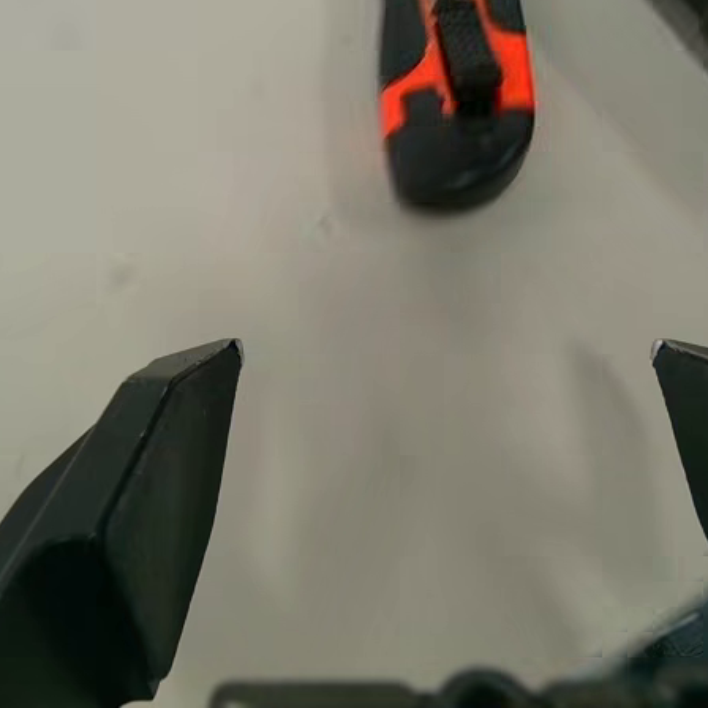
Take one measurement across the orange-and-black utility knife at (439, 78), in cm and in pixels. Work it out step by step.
Physical size ≈ 3.6 cm
Edges: (382, 81), (532, 75)
Size in the image = √((532 - 382)² + (81 - 75)²) = 150 px
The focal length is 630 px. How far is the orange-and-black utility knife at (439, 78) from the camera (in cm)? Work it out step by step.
Distance = focal length × physical size / size in the image = 630 × 3.6 / 150 = 15.1 cm
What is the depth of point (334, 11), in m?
0.17
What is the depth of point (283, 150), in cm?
15.4
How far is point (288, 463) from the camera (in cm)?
13.1
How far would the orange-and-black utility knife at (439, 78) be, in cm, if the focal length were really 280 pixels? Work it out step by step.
Distance = focal length × physical size / size in the image = 280 × 3.6 / 150 = 6.7 cm
